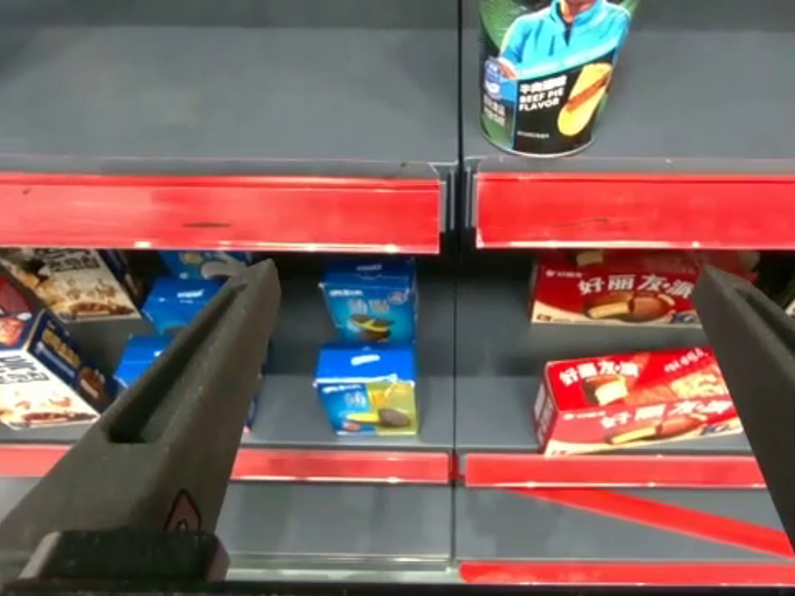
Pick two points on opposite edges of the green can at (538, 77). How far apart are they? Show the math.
Real size ≈ 6.6 cm
Opposite edges: (481, 77), (611, 77)
Size in the image = 611 - 481 = 130 px
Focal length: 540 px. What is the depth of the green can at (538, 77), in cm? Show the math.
Depth = focal length * real size / size in the image = 540 * 6.6 / 130 = 27.4 cm
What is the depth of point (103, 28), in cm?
36.0
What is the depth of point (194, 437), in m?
0.081
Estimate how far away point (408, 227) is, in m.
0.307
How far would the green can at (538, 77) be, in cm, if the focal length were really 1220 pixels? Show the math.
Depth = focal length * real size / size in the image = 1220 * 6.6 / 130 = 61.9 cm
